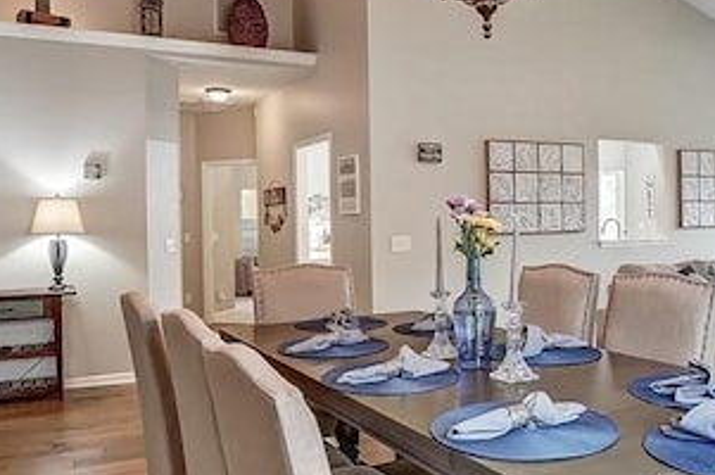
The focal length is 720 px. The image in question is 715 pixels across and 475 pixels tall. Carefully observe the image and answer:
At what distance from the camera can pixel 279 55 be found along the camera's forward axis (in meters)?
5.99

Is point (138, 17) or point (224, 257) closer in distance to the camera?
point (138, 17)

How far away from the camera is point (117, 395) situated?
5471 mm

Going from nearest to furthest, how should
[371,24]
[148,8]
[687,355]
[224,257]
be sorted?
1. [687,355]
2. [371,24]
3. [148,8]
4. [224,257]

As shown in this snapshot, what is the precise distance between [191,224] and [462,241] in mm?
6826

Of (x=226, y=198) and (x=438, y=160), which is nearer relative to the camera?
(x=438, y=160)

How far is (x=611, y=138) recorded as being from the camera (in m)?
6.04

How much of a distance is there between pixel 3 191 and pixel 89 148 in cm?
64

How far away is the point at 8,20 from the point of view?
602 cm

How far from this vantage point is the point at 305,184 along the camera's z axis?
6.81m

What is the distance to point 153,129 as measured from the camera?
19.7 feet

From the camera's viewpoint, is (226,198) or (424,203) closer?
(424,203)

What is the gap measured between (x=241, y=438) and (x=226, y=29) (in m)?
5.63

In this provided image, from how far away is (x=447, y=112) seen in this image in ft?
17.7

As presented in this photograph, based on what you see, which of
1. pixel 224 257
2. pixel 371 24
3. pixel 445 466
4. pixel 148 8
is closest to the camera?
pixel 445 466

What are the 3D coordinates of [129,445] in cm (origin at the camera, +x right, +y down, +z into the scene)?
(-123, 114, 424)

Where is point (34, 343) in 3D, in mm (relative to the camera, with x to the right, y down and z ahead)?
(-2305, 754, 5643)

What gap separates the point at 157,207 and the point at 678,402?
5.00 meters

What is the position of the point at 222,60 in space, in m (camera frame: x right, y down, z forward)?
(-1.06, -1.44, 5.96)

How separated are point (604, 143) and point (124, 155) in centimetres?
399

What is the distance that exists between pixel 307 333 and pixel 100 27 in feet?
14.3

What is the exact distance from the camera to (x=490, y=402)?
1.74 m

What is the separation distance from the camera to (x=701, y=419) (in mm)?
1374
